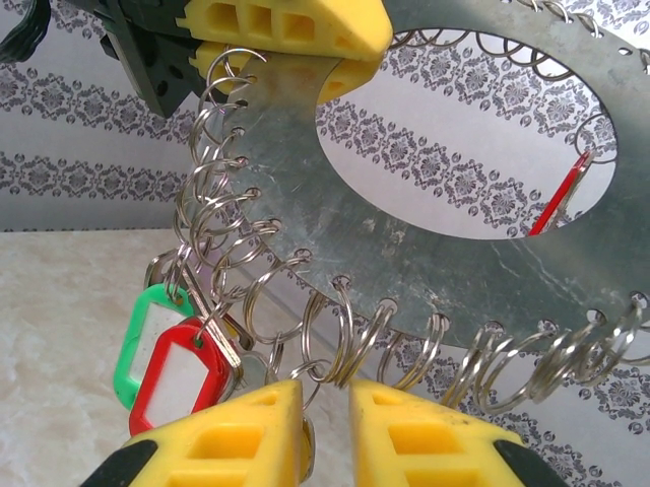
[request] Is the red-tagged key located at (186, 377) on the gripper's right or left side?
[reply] left
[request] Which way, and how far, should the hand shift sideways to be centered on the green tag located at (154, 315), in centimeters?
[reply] left 4.8 cm
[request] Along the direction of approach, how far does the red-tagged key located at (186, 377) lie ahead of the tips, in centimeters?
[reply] 1.1 cm
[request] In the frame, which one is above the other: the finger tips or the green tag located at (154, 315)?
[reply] the green tag located at (154, 315)
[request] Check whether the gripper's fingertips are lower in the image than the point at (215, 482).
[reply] no
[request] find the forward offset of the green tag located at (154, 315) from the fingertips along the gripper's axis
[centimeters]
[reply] 2.4 cm
